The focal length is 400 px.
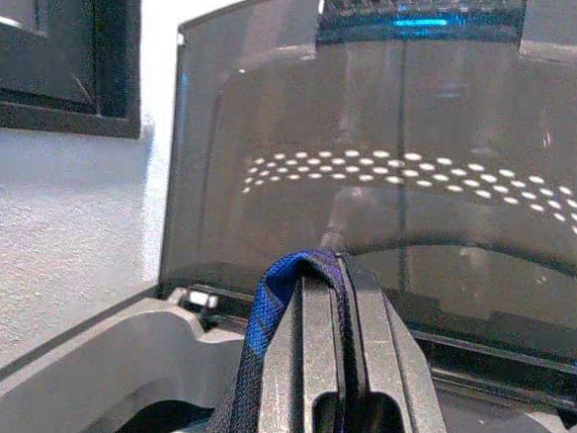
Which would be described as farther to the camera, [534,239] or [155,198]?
[155,198]

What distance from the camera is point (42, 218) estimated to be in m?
0.425

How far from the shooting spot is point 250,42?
34.2 cm

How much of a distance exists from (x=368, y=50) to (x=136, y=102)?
33.1cm

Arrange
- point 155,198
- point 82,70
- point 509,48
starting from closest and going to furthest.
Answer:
point 509,48, point 82,70, point 155,198

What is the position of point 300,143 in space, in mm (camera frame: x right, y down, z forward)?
(11, -62, 341)

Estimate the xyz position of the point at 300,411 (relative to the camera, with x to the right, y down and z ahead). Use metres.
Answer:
(0.002, 0.031, 0.064)

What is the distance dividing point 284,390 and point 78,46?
1.702 feet

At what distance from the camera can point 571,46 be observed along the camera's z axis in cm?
26.2

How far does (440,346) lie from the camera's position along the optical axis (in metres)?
0.300

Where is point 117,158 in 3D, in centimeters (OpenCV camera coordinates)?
(-22.0, -7.4, 50.8)

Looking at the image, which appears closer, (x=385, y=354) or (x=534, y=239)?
(x=385, y=354)

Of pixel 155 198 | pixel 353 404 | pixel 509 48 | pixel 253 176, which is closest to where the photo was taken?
pixel 353 404

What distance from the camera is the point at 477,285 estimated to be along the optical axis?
0.310 metres

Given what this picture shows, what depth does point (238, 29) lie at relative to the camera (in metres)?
0.346

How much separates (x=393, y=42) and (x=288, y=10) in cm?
9.1

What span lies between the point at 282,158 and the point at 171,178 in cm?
11.2

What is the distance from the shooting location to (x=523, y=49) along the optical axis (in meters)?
0.271

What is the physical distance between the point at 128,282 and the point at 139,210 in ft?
0.341

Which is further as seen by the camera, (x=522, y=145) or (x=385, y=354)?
(x=522, y=145)

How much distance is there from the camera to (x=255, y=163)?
358mm

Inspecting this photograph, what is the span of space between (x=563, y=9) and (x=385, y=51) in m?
0.114

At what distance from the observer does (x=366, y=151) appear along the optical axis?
32.3cm
